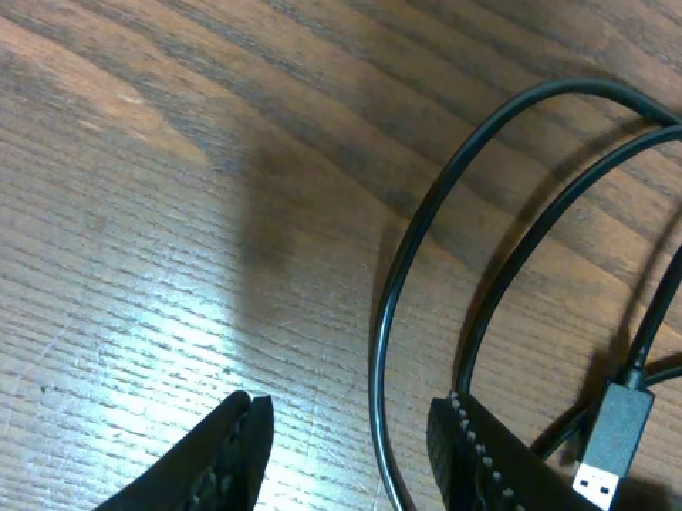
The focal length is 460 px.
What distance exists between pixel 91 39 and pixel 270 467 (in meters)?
0.13

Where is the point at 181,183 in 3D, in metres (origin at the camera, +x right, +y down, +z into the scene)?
(-0.043, -0.019, 0.126)

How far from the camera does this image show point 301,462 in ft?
0.46

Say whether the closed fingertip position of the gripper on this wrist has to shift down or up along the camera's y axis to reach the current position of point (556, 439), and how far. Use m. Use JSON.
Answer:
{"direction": "down", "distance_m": 0.026}

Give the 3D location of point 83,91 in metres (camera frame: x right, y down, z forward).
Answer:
(-0.067, -0.042, 0.120)

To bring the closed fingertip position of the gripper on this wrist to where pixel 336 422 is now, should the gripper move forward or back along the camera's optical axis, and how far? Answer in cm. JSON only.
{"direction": "forward", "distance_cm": 4.4}

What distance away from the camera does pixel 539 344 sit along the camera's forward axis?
14.2 cm

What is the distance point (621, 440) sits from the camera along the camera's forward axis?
0.450 ft

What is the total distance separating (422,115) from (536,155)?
36 millimetres

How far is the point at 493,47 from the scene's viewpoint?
128mm

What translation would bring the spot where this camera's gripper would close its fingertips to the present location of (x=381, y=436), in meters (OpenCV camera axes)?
(0.011, 0.021, 0.044)

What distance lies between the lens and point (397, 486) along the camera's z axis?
0.466ft

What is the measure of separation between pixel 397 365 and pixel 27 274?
106 mm

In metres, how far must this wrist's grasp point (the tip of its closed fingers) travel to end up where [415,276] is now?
0.05

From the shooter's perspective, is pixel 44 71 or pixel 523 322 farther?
pixel 523 322

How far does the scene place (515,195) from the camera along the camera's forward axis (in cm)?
13.4

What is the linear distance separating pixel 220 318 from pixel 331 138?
0.06 metres

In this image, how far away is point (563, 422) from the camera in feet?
0.48

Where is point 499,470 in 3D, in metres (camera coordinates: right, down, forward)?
(0.022, 0.030, 0.064)

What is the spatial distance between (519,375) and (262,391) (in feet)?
0.26

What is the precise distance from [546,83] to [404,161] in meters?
0.05

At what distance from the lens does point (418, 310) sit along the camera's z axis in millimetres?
136

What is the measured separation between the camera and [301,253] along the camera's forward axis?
131 mm
